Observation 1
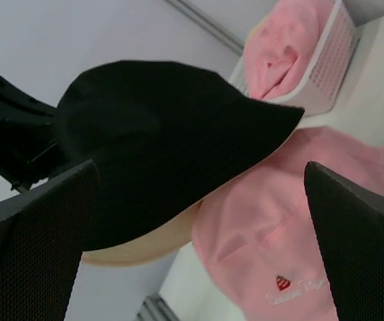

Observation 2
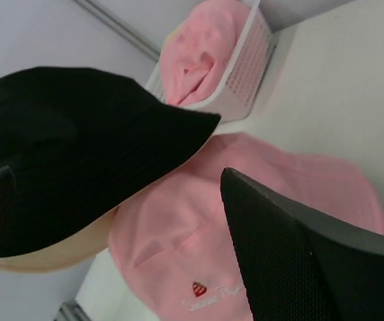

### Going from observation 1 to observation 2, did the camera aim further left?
no

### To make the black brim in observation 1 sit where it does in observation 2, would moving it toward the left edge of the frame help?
yes

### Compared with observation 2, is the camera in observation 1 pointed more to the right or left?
left

